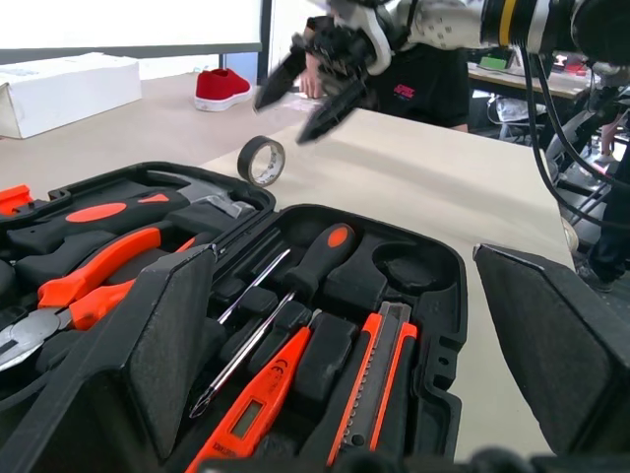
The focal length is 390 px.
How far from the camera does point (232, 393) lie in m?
0.17

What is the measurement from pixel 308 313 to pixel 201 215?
0.12 m

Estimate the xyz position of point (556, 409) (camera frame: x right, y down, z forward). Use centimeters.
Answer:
(4.4, 3.1, 6.9)

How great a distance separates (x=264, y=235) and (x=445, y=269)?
0.13 m

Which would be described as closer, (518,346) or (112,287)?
(518,346)

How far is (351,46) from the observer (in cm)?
32.6

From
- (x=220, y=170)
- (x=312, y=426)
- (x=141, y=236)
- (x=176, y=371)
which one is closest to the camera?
(x=176, y=371)

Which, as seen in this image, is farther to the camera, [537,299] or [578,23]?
[578,23]

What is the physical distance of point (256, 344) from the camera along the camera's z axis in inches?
7.53

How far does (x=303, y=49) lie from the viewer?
0.35m

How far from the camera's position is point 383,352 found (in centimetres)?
19.5

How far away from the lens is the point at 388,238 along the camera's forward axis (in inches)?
11.43

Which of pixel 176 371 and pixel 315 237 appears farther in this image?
pixel 315 237

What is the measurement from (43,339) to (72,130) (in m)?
0.40

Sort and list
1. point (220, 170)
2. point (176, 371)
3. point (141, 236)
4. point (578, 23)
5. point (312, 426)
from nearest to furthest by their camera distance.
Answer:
point (176, 371) → point (312, 426) → point (141, 236) → point (578, 23) → point (220, 170)

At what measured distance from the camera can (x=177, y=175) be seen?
330mm

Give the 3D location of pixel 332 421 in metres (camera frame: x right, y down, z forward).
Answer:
(0.008, 0.076, 0.162)

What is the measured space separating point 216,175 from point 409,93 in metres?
0.69

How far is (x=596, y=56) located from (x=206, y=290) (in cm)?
34.7

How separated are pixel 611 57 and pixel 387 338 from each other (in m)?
0.28

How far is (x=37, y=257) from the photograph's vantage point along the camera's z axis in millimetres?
215

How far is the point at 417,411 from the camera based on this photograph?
0.543 ft

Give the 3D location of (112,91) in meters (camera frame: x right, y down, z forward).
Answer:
(-0.294, -0.219, 0.569)
